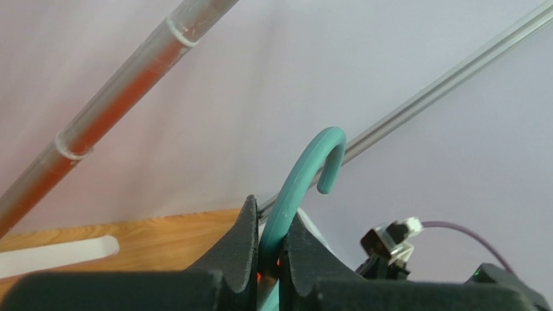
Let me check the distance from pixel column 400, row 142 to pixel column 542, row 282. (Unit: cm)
35.7cm
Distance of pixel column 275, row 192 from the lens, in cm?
87.8cm
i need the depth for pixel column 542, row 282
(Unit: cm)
62.6cm
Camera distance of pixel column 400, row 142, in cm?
77.6cm
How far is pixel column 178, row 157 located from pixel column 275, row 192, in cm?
42.9cm
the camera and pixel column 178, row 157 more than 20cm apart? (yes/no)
yes
